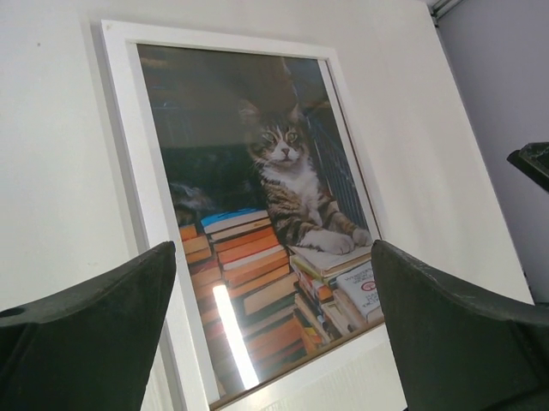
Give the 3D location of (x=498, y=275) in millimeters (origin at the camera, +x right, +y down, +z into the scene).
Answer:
(425, 130, 639)

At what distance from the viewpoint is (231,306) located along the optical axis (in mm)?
355

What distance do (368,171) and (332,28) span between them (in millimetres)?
260

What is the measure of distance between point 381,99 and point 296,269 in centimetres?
35.8

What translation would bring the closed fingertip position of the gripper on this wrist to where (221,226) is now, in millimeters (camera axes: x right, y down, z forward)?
(-64, 2, 221)

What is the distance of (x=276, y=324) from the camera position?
376mm

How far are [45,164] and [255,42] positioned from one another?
1.014 feet

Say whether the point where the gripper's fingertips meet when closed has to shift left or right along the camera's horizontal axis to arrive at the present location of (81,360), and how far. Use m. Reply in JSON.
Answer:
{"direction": "left", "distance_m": 0.045}

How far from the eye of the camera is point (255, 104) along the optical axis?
1.433ft

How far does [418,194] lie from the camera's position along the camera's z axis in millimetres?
573

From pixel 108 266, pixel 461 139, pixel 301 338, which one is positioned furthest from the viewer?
pixel 461 139

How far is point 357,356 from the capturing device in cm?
42.4

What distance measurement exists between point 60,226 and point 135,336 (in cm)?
25.2

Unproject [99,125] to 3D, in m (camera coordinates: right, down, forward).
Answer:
(-0.187, -0.086, 0.336)

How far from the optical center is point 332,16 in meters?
0.569

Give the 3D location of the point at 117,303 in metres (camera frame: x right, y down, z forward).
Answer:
(-0.046, 0.027, 0.093)

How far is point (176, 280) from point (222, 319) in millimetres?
64

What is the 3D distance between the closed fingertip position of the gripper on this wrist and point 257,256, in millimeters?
238

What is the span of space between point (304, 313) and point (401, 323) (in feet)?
0.973

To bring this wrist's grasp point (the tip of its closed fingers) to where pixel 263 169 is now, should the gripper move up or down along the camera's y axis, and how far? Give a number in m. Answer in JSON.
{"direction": "up", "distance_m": 0.068}

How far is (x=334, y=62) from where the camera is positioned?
53.6 centimetres

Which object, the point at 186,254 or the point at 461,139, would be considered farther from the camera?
the point at 461,139

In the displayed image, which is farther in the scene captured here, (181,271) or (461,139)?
(461,139)

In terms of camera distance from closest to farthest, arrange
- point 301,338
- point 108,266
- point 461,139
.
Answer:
point 108,266
point 301,338
point 461,139

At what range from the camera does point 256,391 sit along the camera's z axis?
34.8 centimetres

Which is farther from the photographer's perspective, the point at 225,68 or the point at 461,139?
the point at 461,139

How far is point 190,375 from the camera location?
32.1 cm
